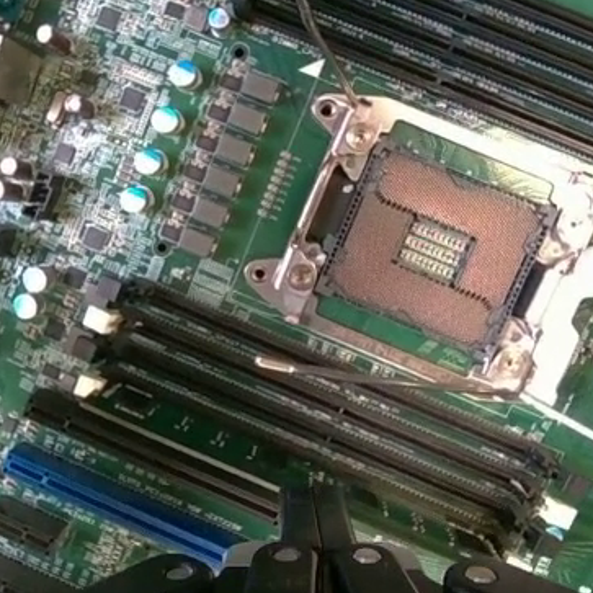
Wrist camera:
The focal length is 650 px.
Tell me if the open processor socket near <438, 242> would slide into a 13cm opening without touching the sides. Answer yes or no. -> Yes.
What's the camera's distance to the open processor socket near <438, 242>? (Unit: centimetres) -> 20.2
